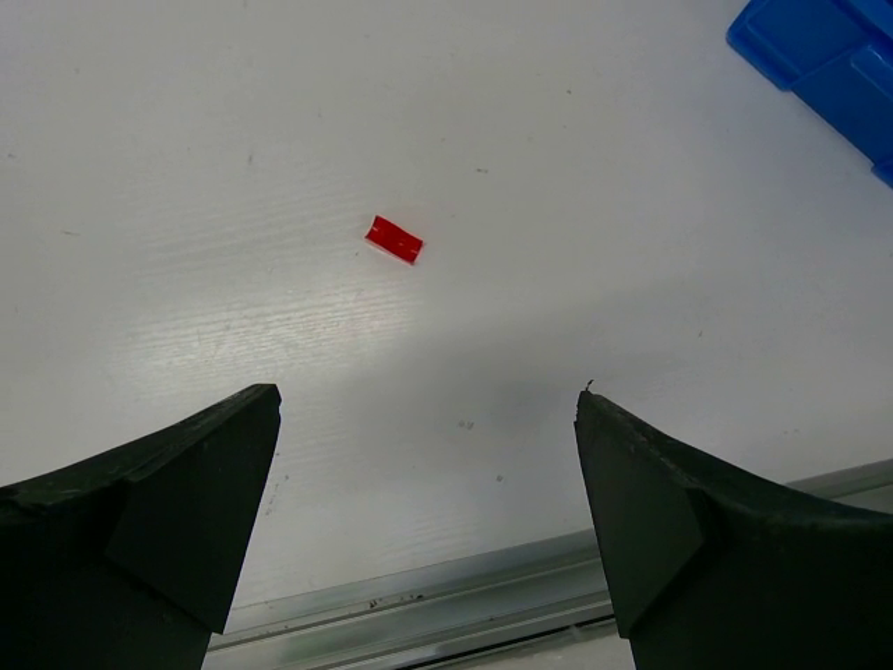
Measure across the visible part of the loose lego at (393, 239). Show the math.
Real size ≈ 3.5 cm
Edge pixels: (370, 226), (419, 254)
Apparent size = √((419 − 370)² + (254 − 226)²) = 56 px
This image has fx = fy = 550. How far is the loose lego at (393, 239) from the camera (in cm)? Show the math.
Distance from the camera = focal length × real size ÷ apparent size = 550 × 3.5 ÷ 56 = 34.4 cm
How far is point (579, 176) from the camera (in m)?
0.35
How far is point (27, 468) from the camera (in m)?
0.33
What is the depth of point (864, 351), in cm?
36.6
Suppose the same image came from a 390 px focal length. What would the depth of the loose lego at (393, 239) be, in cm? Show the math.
Distance from the camera = focal length × real size ÷ apparent size = 390 × 3.5 ÷ 56 = 24.4 cm
